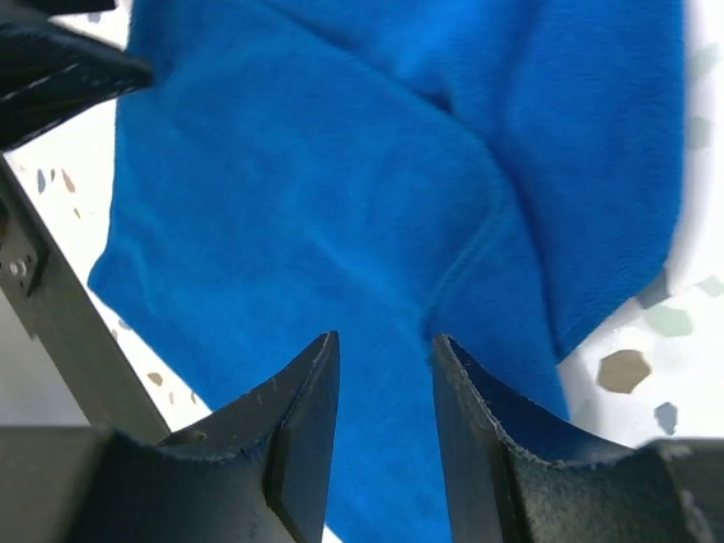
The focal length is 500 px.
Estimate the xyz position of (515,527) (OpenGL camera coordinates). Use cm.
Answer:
(1.8, -2.9, -5.5)

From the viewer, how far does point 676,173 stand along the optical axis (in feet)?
0.455

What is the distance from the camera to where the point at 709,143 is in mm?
136

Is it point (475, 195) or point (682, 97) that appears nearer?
point (682, 97)

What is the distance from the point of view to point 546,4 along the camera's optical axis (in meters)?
0.147

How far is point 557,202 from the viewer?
0.526ft

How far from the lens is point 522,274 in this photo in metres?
0.170

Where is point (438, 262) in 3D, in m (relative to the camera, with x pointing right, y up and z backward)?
(0.029, 0.003, -0.189)

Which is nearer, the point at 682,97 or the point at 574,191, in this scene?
the point at 682,97

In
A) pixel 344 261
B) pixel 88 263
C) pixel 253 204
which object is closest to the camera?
pixel 344 261

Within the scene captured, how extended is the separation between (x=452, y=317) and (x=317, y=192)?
7.9cm

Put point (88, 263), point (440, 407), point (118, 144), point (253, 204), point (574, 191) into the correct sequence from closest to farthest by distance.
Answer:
point (440, 407), point (574, 191), point (253, 204), point (118, 144), point (88, 263)

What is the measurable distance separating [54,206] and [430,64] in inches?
13.36

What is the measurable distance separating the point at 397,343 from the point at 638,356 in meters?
0.095

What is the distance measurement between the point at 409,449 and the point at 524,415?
155 mm

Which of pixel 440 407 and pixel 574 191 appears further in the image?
pixel 574 191

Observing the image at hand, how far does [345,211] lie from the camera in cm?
21.0

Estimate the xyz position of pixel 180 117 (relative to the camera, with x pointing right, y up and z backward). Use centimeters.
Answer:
(-9.1, 7.7, -25.6)

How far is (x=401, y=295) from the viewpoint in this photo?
0.203 metres

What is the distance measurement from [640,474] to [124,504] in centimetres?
3.7

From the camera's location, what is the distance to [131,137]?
0.293 meters

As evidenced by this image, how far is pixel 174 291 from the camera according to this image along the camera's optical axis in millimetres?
306

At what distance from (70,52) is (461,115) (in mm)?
157
